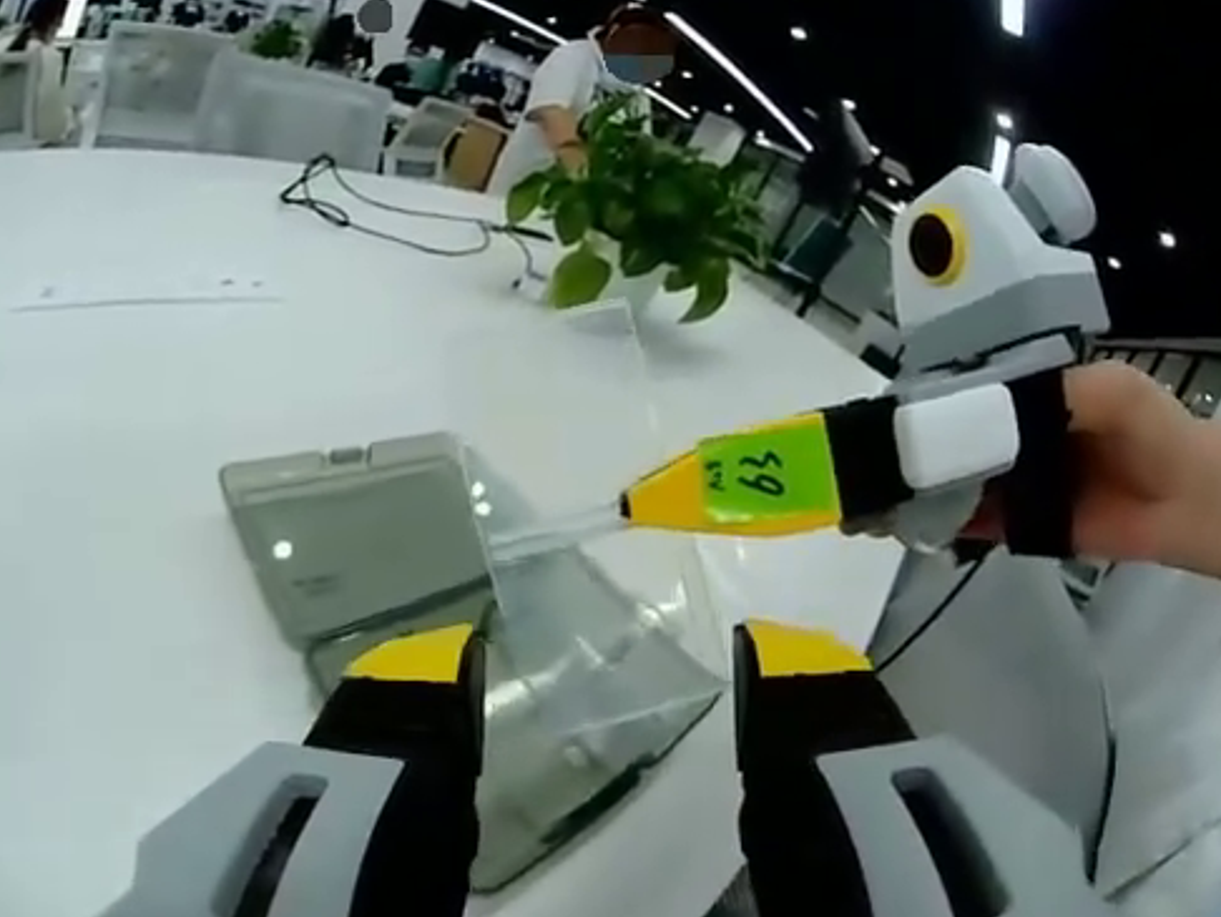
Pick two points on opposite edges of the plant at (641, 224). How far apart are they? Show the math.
Physical size ≈ 24.7 cm
Edge pixels: (586, 169), (721, 304)
Size in the image = √((721 - 586)² + (304 - 169)²) = 191 px
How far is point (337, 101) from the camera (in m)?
0.910
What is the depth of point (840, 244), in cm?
179.2
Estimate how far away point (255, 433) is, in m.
0.288
